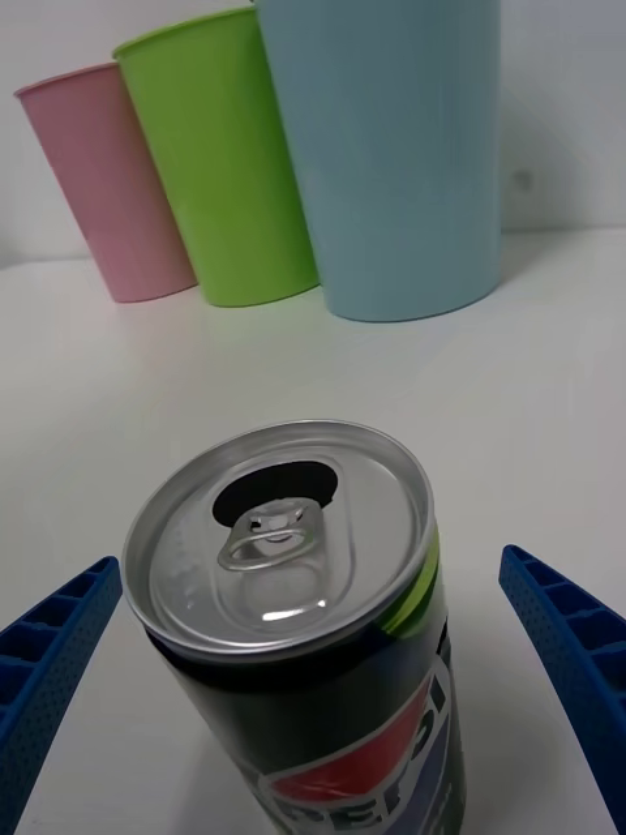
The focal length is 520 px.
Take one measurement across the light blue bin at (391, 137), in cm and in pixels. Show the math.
Real size ~ 14.2 cm
Edge pixels: (292, 160), (497, 160)
Size in the image = 497 - 292 = 205 px
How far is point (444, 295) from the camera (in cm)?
37.4
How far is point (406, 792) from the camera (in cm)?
9.4
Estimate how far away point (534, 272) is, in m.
0.412
